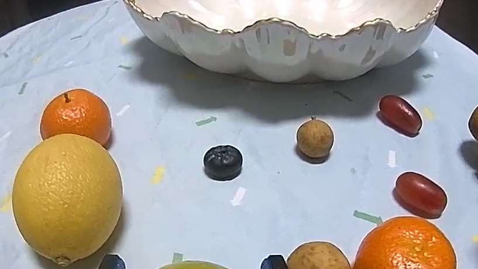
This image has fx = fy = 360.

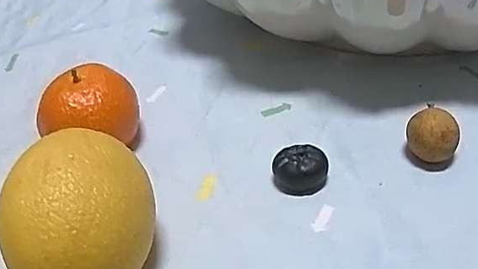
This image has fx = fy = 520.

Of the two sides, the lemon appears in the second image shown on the left.
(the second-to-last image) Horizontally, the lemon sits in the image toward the left.
